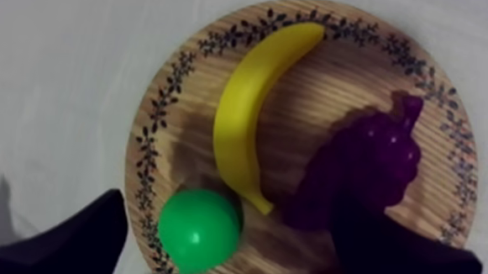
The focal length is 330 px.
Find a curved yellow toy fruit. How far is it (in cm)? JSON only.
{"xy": [269, 60], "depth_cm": 22.5}
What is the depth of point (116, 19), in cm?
30.6
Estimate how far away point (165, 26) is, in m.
0.290
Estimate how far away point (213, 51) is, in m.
0.266
